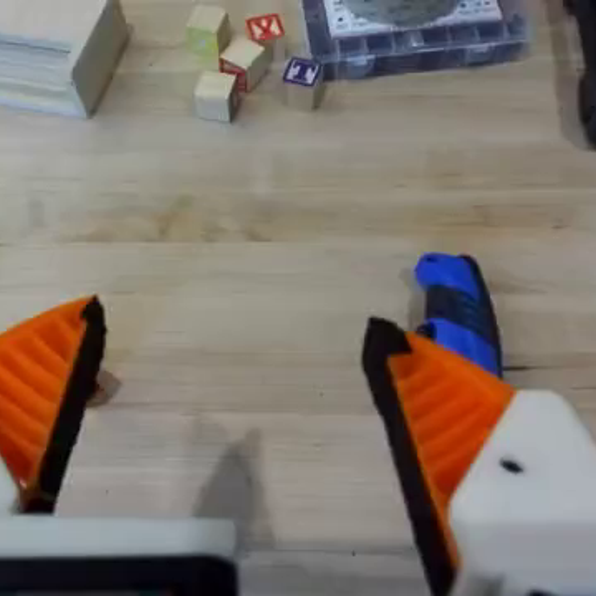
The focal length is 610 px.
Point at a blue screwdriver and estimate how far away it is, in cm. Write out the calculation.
Position in the image: (454, 307)
Opposite edges: (422, 315), (493, 313)
Apparent size = √((493 - 422)² + (315 - 313)²) = 71 px
Physical size ≈ 4.5 cm
Depth = focal length · physical size / apparent size = 610 · 4.5 / 71 = 38.7 cm
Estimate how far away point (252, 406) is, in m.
0.42
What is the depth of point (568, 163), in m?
0.49
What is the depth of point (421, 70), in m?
0.54
